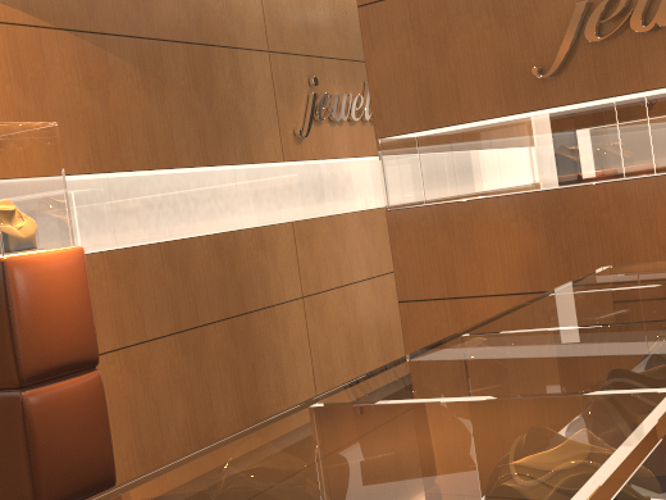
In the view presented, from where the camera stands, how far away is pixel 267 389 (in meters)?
7.13

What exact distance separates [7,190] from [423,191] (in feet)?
8.55

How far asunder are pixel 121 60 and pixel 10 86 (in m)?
0.89

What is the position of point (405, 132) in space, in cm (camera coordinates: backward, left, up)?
(-621, -40, 64)

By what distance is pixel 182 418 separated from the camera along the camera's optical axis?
249 inches

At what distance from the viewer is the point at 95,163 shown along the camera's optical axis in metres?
5.89

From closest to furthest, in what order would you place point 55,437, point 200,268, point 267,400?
point 55,437, point 200,268, point 267,400

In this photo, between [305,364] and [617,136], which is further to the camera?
[305,364]

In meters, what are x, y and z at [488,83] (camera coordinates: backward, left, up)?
(-5.86, -0.81, 0.86)

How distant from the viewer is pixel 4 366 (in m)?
4.18

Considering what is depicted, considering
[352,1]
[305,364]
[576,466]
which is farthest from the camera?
[352,1]

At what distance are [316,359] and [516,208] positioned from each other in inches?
93.1

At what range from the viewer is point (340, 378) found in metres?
7.99

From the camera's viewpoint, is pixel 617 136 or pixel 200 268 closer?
pixel 617 136

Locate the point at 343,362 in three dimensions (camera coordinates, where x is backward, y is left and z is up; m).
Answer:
(-8.06, -0.08, -0.79)

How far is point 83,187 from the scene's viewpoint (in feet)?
19.0

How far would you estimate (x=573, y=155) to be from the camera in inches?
221

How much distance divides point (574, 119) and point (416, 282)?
130cm

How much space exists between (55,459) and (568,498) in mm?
3464

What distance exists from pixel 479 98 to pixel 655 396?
14.9 feet

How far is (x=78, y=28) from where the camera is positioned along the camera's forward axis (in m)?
5.87

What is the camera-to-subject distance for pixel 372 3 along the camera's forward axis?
6251 millimetres

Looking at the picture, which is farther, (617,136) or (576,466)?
(617,136)
